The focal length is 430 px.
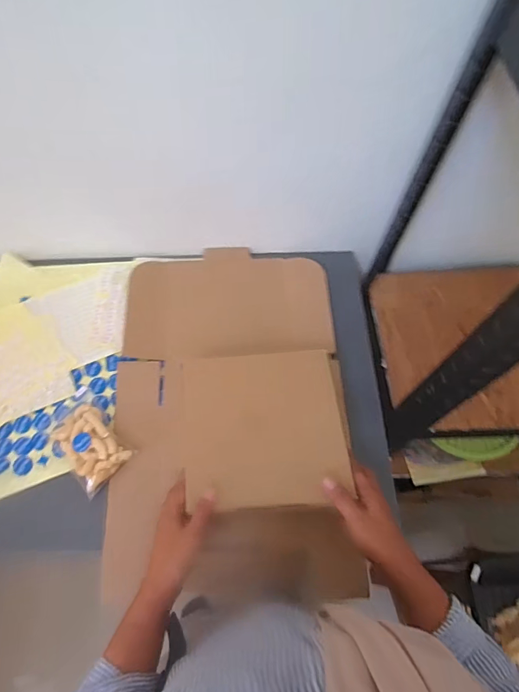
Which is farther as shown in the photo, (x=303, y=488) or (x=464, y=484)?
(x=464, y=484)

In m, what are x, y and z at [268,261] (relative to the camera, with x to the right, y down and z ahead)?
(0.010, -0.144, 0.769)

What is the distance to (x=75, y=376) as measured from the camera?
2.141 feet

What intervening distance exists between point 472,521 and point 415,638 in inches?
47.19

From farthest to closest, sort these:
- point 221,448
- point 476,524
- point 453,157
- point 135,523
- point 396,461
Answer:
1. point 476,524
2. point 396,461
3. point 453,157
4. point 221,448
5. point 135,523

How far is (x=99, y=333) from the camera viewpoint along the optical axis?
2.252 ft

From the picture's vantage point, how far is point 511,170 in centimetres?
64.4

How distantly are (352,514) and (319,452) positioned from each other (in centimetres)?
13.7

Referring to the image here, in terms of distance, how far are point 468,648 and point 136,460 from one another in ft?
1.446

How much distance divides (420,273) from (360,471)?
0.411 meters

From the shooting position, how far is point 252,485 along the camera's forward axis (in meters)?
0.612

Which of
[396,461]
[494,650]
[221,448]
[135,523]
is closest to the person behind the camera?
[494,650]

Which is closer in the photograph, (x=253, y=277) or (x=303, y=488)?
(x=303, y=488)

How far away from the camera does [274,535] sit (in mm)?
597

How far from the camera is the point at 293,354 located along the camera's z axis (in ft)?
2.089

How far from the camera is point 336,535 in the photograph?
583 mm

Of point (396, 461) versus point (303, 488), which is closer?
point (303, 488)

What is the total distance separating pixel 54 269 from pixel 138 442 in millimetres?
364

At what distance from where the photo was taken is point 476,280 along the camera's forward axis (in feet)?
2.583

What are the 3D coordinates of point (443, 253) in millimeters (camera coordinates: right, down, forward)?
(299, -148, 764)

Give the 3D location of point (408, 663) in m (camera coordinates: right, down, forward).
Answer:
(0.094, 0.205, 0.274)

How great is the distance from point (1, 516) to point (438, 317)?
1.385 m

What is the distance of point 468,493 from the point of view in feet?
4.373
